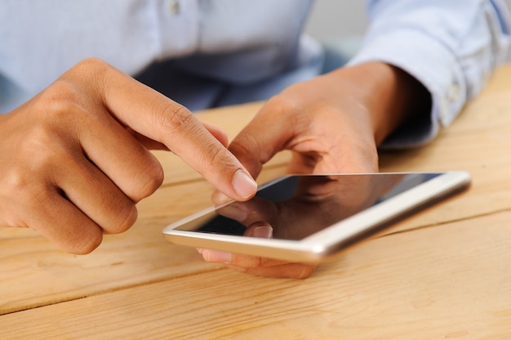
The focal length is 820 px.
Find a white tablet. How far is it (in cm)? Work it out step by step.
Location: (313, 213)
Opposite edges: (168, 240), (469, 181)
Apparent span = √((469 − 168)² + (240 − 181)²) = 307 px
Actual span ≈ 15.0 cm
Distance from the camera = focal length × actual span ÷ apparent span = 820 × 15.0 ÷ 307 = 40.1 cm
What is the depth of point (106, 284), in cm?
47.2
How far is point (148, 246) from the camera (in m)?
0.511
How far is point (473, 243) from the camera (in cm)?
48.6
